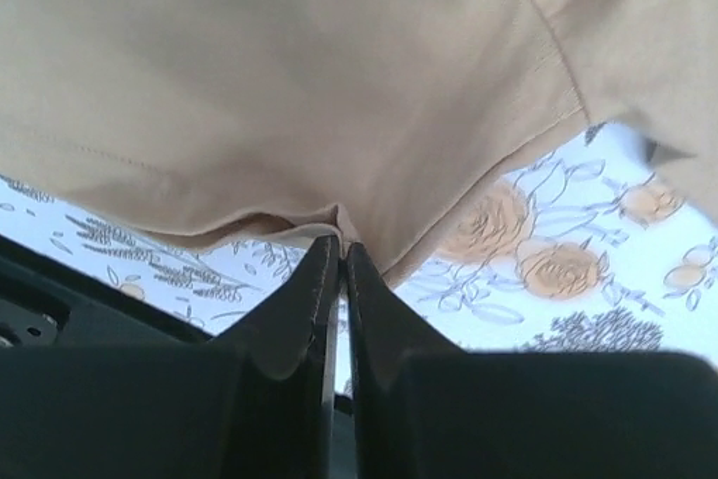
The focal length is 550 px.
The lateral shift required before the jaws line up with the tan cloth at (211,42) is 36mm to the left.
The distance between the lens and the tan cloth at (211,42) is 157mm.
